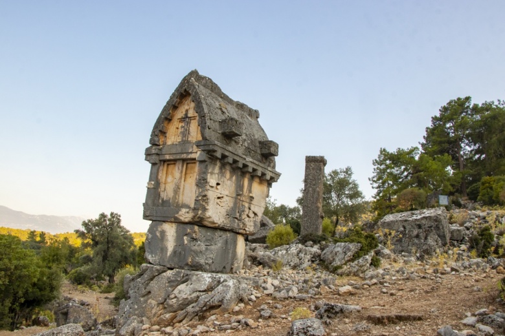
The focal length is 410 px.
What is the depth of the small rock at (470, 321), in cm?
491.0
